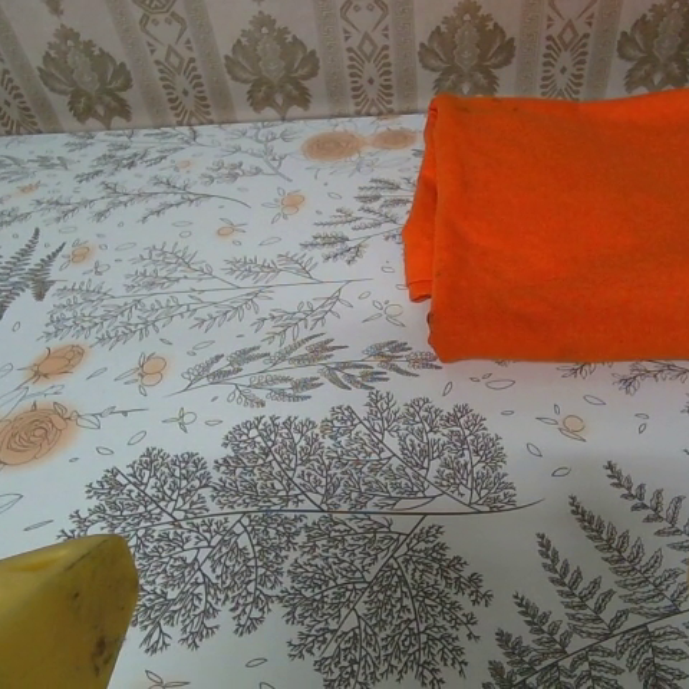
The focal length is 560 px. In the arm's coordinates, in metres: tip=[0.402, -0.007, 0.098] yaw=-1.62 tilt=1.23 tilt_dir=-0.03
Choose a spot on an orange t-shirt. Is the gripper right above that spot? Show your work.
Orange t-shirt: at (646, 216)
Where the gripper would land: below the image
Gap right in the image ≈ 0.109 m
Gap up in the image ≈ 0.184 m
Image right, in the arm's axes = (cos(yaw), sin(yaw)) = (cos(-1.62), sin(-1.62)) = (-0.049, -0.999)
Image up, in the arm's axes = (-sin(yaw), cos(yaw)) = (0.999, -0.049)
Move = gap right × image right + gap up × image up = 0.109 × (-0.049, -0.999) + 0.184 × (0.999, -0.049) = (0.178, -0.118) m
Target = tip + move = (0.402, -0.007) + (0.178, -0.118) = (0.580, -0.125) m
Distance to move = √(0.178² + (-0.118)²) = 0.214 m
Lined up (within 0.02 m)? 0.214 ≥ 0.02, so no
